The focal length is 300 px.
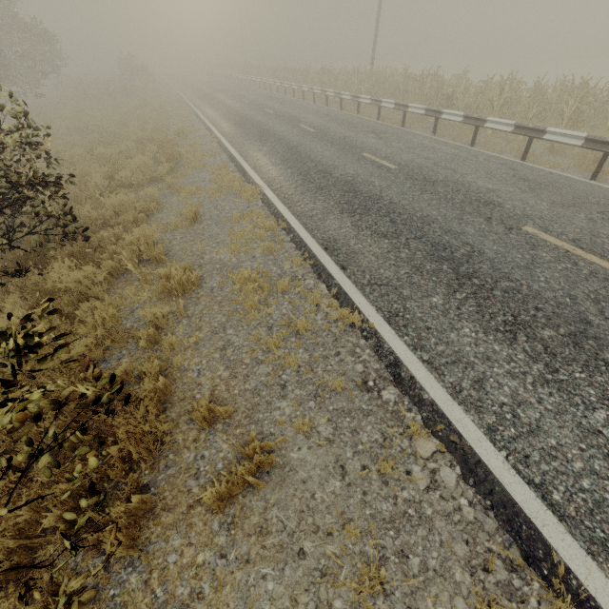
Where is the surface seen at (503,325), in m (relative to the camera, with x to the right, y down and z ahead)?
(2.46, 0.26, 3.76)

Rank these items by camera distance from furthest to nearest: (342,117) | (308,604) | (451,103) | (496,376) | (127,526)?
(342,117)
(451,103)
(496,376)
(127,526)
(308,604)

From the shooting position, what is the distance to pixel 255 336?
4020 millimetres

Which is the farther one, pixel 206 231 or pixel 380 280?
pixel 206 231

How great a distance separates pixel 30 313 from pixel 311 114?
17256 millimetres

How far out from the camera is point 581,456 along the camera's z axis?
2.60 meters

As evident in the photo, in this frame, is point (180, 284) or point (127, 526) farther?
point (180, 284)

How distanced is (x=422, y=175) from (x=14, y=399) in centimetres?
872

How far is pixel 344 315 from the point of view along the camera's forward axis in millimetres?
4230

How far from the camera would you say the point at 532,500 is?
241cm

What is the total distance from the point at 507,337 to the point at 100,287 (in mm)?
5961

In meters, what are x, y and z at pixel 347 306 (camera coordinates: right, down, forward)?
(0.63, 0.03, 4.40)

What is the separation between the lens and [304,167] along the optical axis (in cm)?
908

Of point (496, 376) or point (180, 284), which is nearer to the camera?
point (496, 376)

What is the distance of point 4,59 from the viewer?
2102 centimetres

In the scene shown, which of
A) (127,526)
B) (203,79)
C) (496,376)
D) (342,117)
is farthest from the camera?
(203,79)

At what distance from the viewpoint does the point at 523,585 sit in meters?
2.13

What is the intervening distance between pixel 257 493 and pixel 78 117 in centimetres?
2558

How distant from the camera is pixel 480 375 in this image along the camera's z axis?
3277mm

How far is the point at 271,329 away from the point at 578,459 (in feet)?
11.1

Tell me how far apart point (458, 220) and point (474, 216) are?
1.25 ft

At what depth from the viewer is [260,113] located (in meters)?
17.0

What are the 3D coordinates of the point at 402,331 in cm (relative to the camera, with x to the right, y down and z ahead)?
(124, 34, 386)
